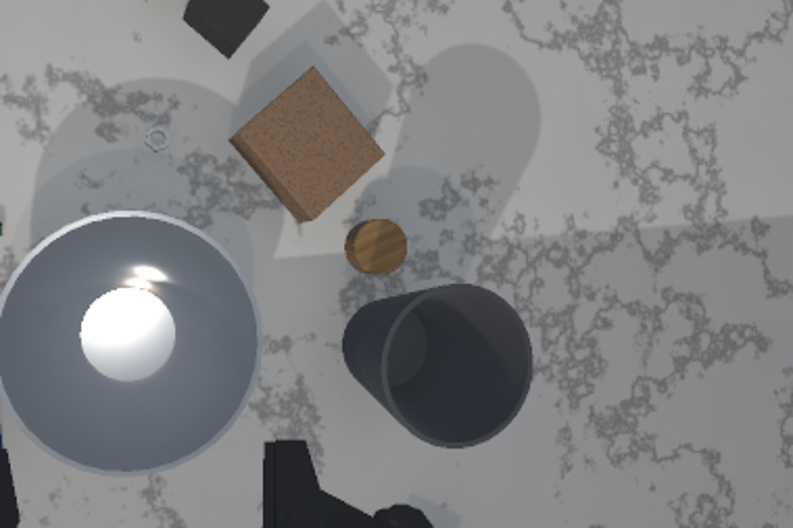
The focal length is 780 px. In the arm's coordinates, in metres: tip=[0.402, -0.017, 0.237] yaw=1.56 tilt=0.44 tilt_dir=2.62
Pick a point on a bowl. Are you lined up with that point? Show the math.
Bowl: pixel (126, 343)
Where the gripper would land: (113, 332)
Error right in the image ≈ 0.007 m
Error up in the image ≈ -0.006 m
Image right, in the arm's axes = (cos(yaw), sin(yaw)) = (cos(1.56), sin(1.56)) = (0.011, 1.000)
Image up, in the arm's axes = (-sin(yaw), cos(yaw)) = (-1.000, 0.011)
Move = error right × image right + error up × image up = 0.007 × (0.011, 1.000) + (-0.006) × (-1.000, 0.011) = (0.006, 0.007) m
Target = tip + move = (0.402, -0.017) + (0.006, 0.007) = (0.408, -0.010) m
Distance to move = √(0.006² + 0.007²) = 0.009 m
Lined up (within 0.02 m)? 0.009 < 0.02, so yes
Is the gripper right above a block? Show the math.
Block: pixel (224, 11)
Where the gripper would land: (113, 332)
Error right in the image ≈ 0.066 m
Error up in the image ≈ 0.182 m
Image right, in the arm's axes = (cos(yaw), sin(yaw)) = (cos(1.56), sin(1.56)) = (0.011, 1.000)
Image up, in the arm's axes = (-sin(yaw), cos(yaw)) = (-1.000, 0.011)
Move = error right × image right + error up × image up = 0.066 × (0.011, 1.000) + 0.182 × (-1.000, 0.011) = (-0.181, 0.068) m
Target = tip + move = (0.402, -0.017) + (-0.181, 0.068) = (0.221, 0.051) m
Distance to move = √((-0.181)² + 0.068²) = 0.193 m
Lined up (within 0.02 m)? 0.193 ≥ 0.02, so no
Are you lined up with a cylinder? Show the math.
Cylinder: pixel (376, 247)
Where the gripper would land: (113, 332)
Error right in the image ≈ 0.158 m
Error up in the image ≈ 0.047 m
Image right, in the arm's axes = (cos(yaw), sin(yaw)) = (cos(1.56), sin(1.56)) = (0.011, 1.000)
Image up, in the arm's axes = (-sin(yaw), cos(yaw)) = (-1.000, 0.011)
Move = error right × image right + error up × image up = 0.158 × (0.011, 1.000) + 0.047 × (-1.000, 0.011) = (-0.045, 0.159) m
Target = tip + move = (0.402, -0.017) + (-0.045, 0.159) = (0.357, 0.142) m
Distance to move = √((-0.045)² + 0.159²) = 0.165 m
Lined up (within 0.02 m)? 0.165 ≥ 0.02, so no
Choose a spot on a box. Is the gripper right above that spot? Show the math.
Box: pixel (307, 147)
Where the gripper would land: (113, 332)
Error right in the image ≈ 0.112 m
Error up in the image ≈ 0.105 m
Image right, in the arm's axes = (cos(yaw), sin(yaw)) = (cos(1.56), sin(1.56)) = (0.011, 1.000)
Image up, in the arm's axes = (-sin(yaw), cos(yaw)) = (-1.000, 0.011)
Move = error right × image right + error up × image up = 0.112 × (0.011, 1.000) + 0.105 × (-1.000, 0.011) = (-0.104, 0.113) m
Target = tip + move = (0.402, -0.017) + (-0.104, 0.113) = (0.298, 0.096) m
Distance to move = √((-0.104)² + 0.113²) = 0.154 m
Lined up (within 0.02 m)? 0.154 ≥ 0.02, so no
